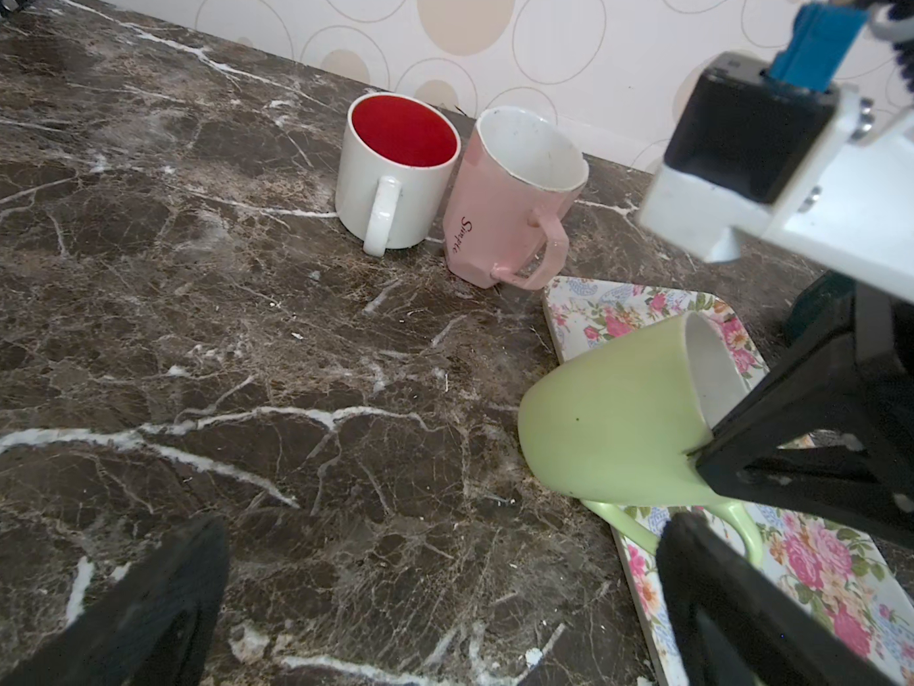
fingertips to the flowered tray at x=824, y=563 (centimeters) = 36.6
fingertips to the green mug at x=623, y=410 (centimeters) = 13.6
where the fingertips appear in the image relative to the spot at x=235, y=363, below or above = below
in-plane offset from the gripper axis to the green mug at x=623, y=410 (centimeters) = right by 8.4 / down by 5.0
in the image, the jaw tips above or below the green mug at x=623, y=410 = below
